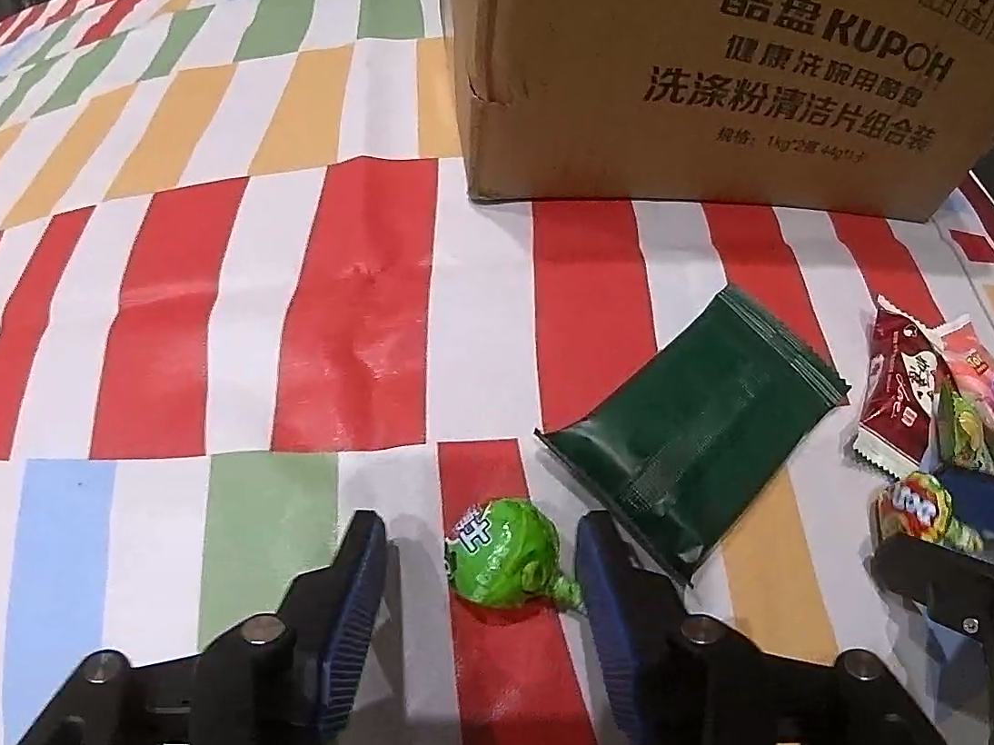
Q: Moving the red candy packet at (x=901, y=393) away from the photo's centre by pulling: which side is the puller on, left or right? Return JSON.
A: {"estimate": "right"}
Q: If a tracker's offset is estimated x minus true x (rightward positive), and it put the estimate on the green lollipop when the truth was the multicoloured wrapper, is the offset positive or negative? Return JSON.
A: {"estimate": "negative"}
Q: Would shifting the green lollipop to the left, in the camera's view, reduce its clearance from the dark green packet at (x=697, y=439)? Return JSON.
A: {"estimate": "no"}
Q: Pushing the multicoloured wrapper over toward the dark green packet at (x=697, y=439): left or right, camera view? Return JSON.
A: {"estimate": "left"}
